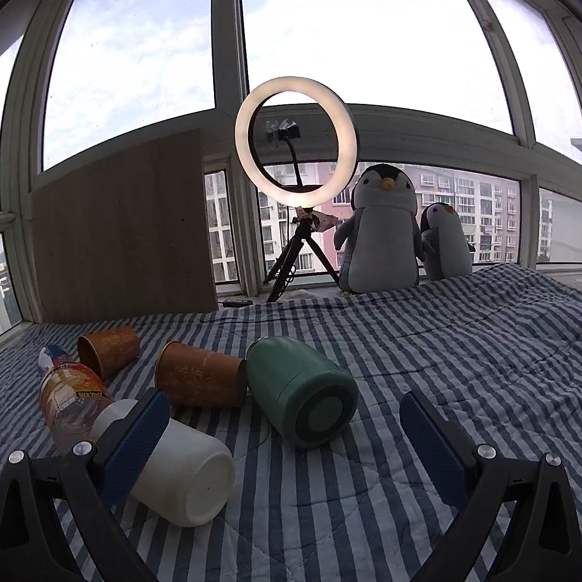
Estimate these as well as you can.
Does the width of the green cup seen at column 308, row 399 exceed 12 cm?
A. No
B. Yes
A
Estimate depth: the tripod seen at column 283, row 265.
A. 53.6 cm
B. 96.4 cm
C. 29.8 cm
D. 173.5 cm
A
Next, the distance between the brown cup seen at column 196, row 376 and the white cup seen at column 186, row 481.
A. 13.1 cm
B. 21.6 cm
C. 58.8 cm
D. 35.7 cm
A
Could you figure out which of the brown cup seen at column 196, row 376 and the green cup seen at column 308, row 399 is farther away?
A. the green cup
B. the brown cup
B
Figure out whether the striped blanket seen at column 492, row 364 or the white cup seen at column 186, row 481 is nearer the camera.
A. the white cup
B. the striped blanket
A
